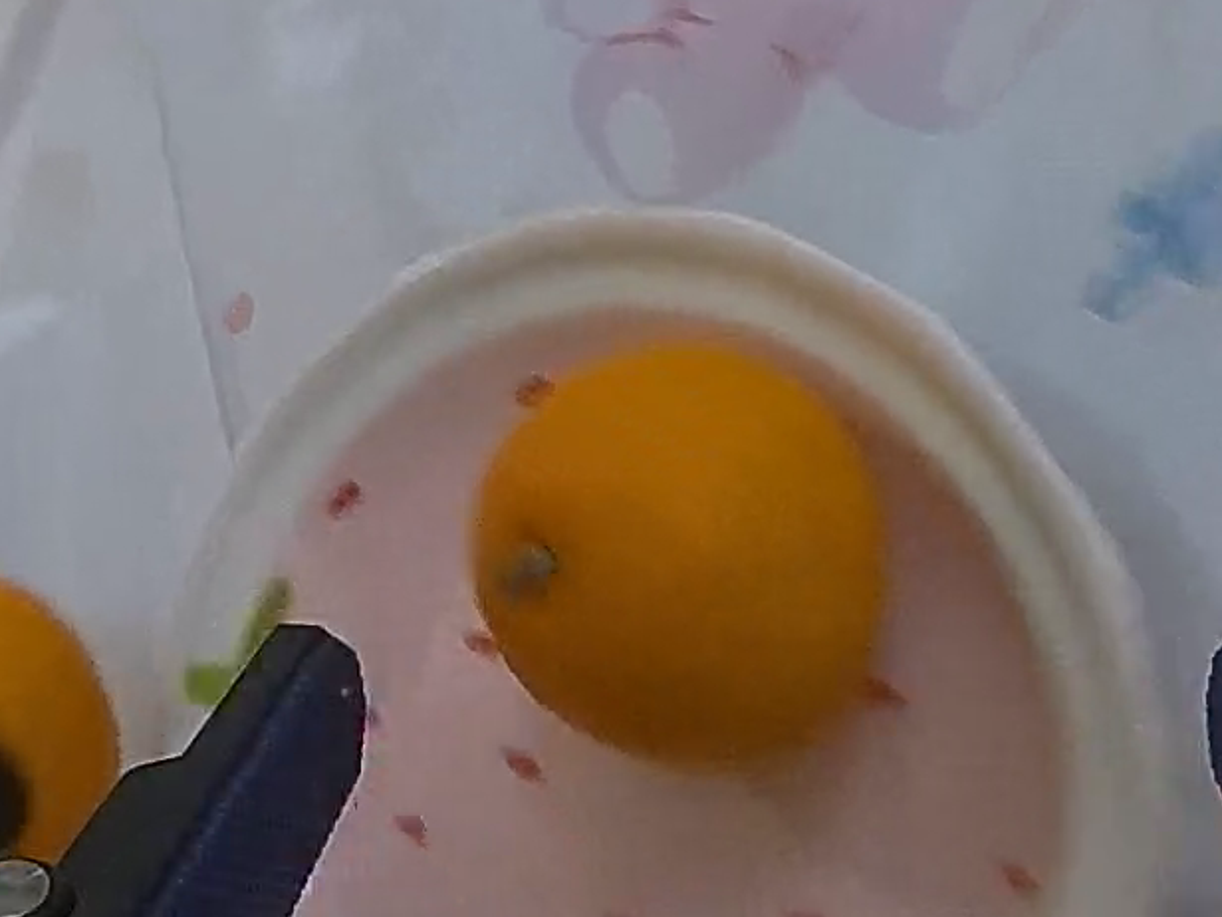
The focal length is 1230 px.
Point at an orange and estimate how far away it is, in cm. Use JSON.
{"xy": [681, 550], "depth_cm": 15.4}
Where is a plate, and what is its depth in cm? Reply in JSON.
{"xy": [1094, 858], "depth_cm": 14.1}
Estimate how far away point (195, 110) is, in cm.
28.5
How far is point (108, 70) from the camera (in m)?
0.302
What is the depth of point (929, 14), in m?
0.200
